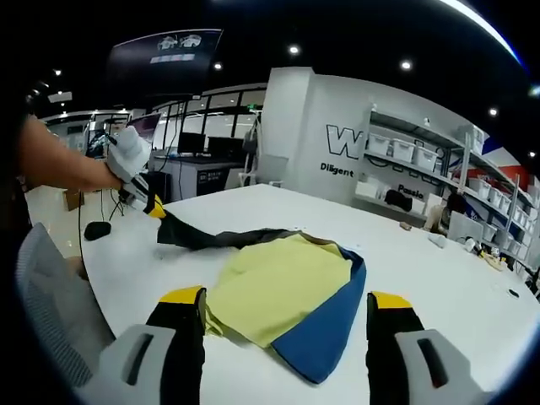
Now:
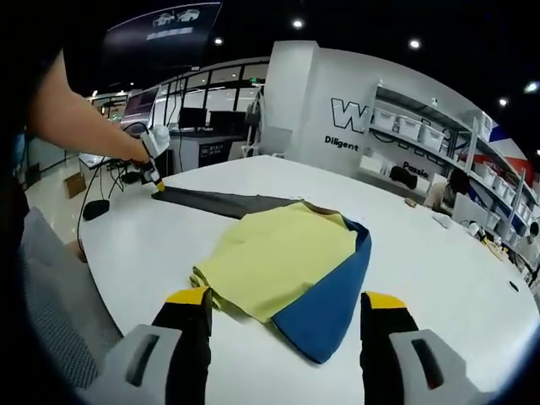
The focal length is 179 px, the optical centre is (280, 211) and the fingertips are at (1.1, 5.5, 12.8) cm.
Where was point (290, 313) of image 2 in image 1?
[289, 339]
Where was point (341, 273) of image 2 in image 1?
[337, 301]
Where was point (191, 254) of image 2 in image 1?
[193, 280]
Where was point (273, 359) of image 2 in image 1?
[273, 381]
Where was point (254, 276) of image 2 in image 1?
[254, 305]
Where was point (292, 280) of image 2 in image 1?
[290, 309]
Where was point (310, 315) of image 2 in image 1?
[307, 340]
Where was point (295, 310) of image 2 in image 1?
[294, 335]
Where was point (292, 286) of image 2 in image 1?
[290, 314]
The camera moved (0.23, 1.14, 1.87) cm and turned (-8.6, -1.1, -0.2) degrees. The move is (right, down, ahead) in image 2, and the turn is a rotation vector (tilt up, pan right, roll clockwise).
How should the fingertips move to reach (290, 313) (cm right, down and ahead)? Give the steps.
In image 1: (289, 339)
Lens distortion: too large to triangulate
Depth by eye: about 19.5 cm
Right of the camera: about 1.2 cm
Down from the camera: about 12.6 cm
Offset = (right, down, depth) - fingertips = (1.2, 12.6, 19.5) - (1.1, 5.5, 12.8) = (0.1, 7.1, 6.7) cm
Is that point where the fingertips would close? no
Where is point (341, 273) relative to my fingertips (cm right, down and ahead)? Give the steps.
In image 1: (337, 301)
Lens distortion: too large to triangulate
Depth by eye: about 27.1 cm
Right of the camera: about 10.1 cm
Down from the camera: about 10.3 cm
Offset = (right, down, depth) - fingertips = (10.1, 10.3, 27.1) - (1.1, 5.5, 12.8) = (9.0, 4.8, 14.3) cm
Is that point where the fingertips would close? no
